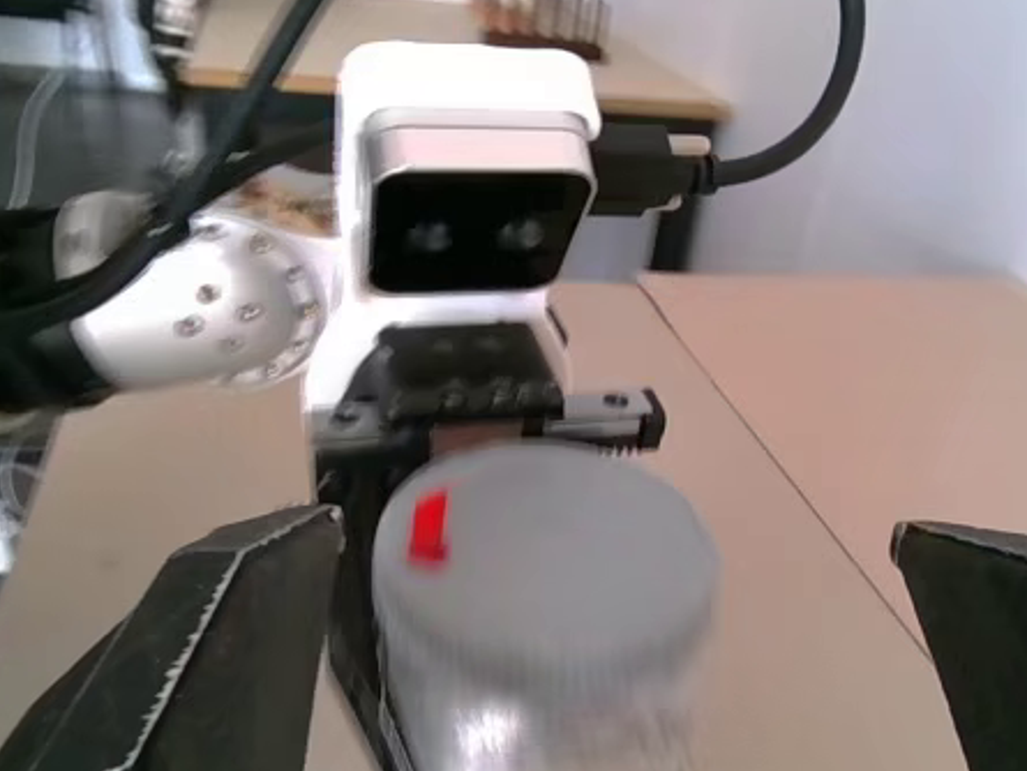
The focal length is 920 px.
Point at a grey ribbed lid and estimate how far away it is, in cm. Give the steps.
Position in the image: (571, 587)
Edge pixels: (378, 537), (711, 598)
Apparent size = sqrt((711 - 378)^2 + (598 - 537)^2) = 339 px
Real size ≈ 4.5 cm
Distance from the camera = focal length * real size / apparent size = 920 * 4.5 / 339 = 12.2 cm
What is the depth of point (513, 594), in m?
0.115
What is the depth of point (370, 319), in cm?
19.4
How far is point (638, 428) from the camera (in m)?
0.196
